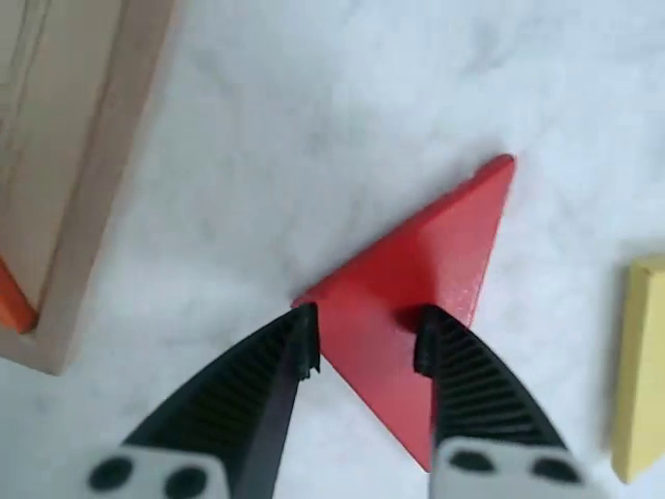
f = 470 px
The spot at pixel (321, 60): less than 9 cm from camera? no
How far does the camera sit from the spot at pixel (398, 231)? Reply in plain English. Looks like 13.0 cm.
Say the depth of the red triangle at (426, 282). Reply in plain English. Maybe 13.4 cm.
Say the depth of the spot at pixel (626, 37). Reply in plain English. I'd say 11.1 cm.
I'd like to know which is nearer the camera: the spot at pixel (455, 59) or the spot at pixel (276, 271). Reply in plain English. The spot at pixel (455, 59) is nearer.
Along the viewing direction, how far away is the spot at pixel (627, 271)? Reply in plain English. Roughly 13.2 cm from the viewpoint.
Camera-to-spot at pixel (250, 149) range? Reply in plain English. It's about 12.4 cm away.
